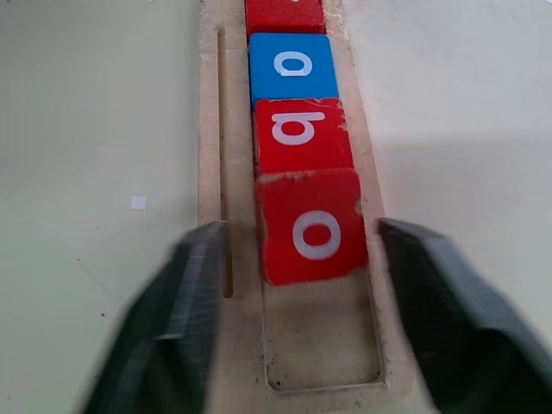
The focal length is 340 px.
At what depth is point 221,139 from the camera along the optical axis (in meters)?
0.119

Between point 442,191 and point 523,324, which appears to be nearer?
point 523,324

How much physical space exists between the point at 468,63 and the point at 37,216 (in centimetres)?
18.0

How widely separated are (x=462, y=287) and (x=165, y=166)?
98 mm

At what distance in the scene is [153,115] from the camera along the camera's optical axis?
127mm

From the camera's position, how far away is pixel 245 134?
0.120 metres

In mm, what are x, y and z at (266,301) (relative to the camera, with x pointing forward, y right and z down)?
(103, -2, 29)

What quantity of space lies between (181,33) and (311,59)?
2.28 inches

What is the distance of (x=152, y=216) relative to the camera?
0.115m

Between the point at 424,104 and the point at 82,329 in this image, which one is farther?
the point at 424,104

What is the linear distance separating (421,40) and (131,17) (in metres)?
0.126

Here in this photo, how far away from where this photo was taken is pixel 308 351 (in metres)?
0.099

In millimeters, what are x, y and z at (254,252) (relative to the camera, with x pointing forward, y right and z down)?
(107, -5, 14)

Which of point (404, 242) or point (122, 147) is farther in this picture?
point (122, 147)

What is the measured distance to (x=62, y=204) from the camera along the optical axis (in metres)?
0.115

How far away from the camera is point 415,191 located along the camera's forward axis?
0.404ft

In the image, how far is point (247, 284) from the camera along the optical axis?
0.103 meters

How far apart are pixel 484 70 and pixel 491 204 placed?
6.4 cm

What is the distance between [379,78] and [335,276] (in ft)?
0.300

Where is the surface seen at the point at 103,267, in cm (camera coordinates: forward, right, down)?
(10.8, -5.4, 2.0)

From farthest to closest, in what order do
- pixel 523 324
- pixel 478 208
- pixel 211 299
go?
pixel 478 208
pixel 211 299
pixel 523 324

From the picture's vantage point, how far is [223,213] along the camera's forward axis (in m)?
0.111

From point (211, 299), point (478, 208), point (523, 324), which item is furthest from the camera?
point (478, 208)
